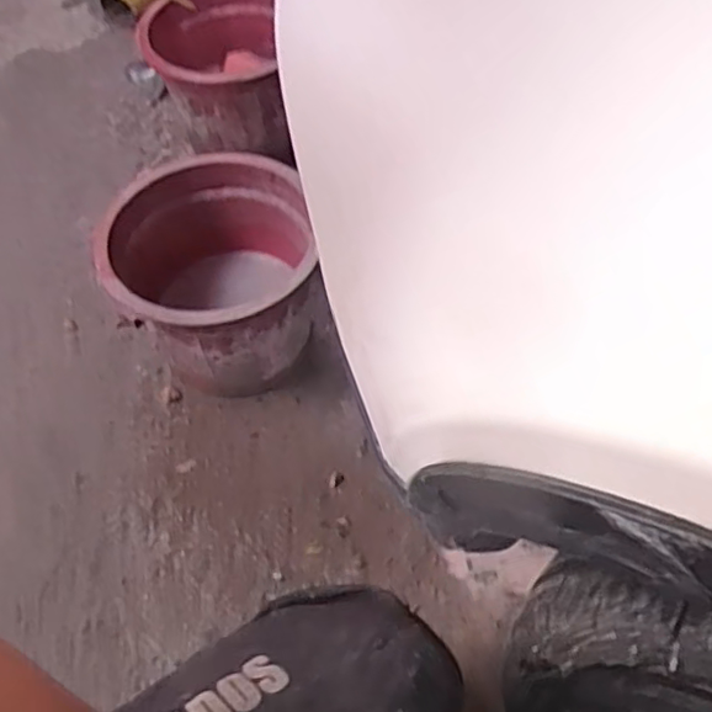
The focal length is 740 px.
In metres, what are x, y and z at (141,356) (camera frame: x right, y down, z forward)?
(-0.288, 0.001, 0.995)

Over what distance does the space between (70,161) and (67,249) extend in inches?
7.78

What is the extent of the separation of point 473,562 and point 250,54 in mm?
793

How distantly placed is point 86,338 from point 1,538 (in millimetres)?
280

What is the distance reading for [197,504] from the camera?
902mm

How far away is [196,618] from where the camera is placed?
32.32 inches

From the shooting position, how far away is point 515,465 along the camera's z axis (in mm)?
300

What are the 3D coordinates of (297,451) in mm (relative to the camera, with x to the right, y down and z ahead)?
(-74, 121, 941)

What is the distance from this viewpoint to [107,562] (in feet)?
2.788

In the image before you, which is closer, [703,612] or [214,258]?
[703,612]

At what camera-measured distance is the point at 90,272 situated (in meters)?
1.029

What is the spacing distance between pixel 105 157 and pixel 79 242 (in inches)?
7.51

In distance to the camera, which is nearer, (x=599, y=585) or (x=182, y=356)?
(x=599, y=585)

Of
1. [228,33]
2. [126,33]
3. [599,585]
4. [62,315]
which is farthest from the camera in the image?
[126,33]

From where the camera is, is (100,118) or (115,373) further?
(100,118)

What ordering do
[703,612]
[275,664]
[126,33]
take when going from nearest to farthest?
[703,612]
[275,664]
[126,33]

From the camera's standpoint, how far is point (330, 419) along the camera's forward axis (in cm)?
98.8

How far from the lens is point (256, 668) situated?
49.6 cm

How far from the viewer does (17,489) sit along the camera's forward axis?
0.885 m

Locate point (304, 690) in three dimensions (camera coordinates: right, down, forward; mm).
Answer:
(-34, 220, 488)

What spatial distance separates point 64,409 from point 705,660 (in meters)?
0.797

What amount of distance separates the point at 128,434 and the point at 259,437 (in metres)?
0.162

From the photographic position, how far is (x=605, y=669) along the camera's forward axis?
0.388 meters
